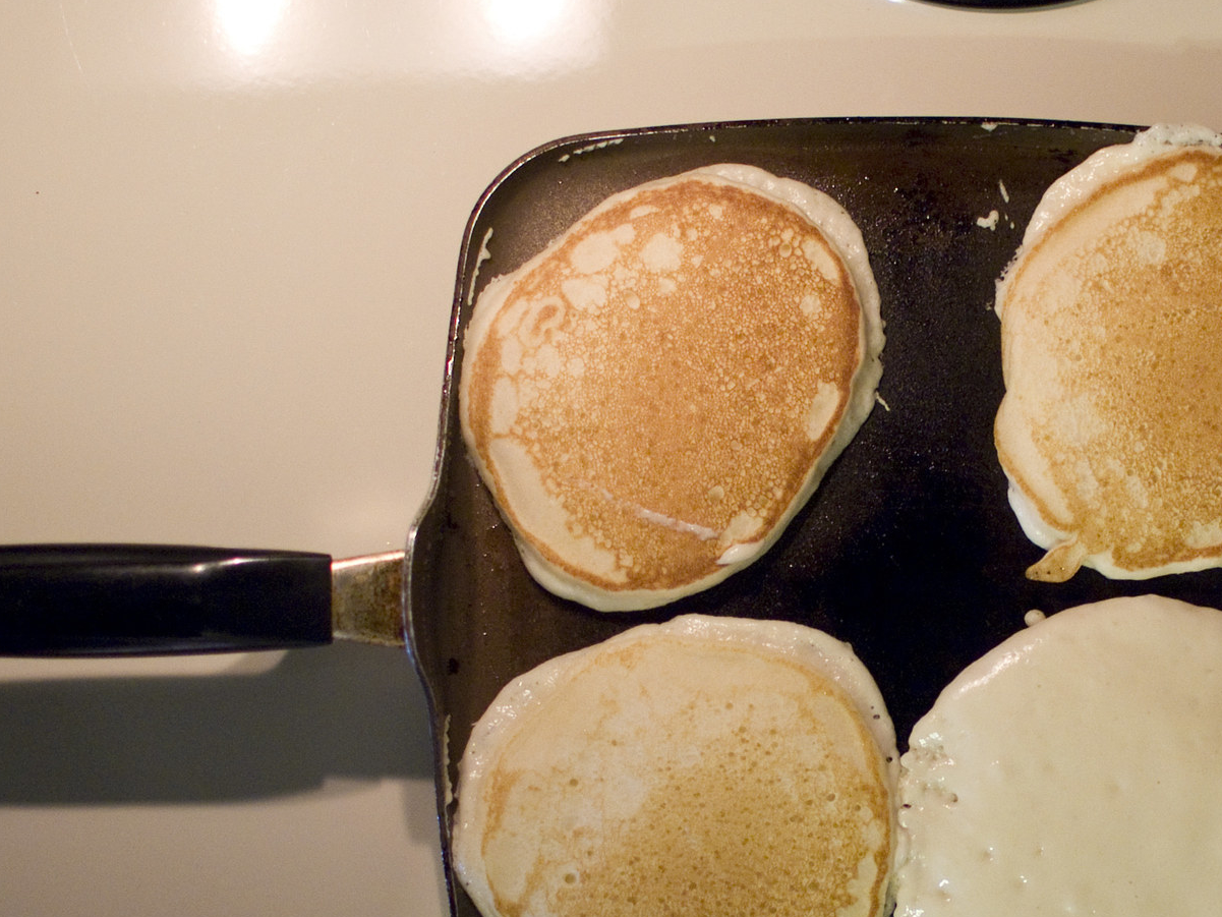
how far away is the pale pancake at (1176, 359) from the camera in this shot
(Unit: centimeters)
44.2 centimeters
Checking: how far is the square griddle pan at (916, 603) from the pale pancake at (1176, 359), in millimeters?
100 millimeters
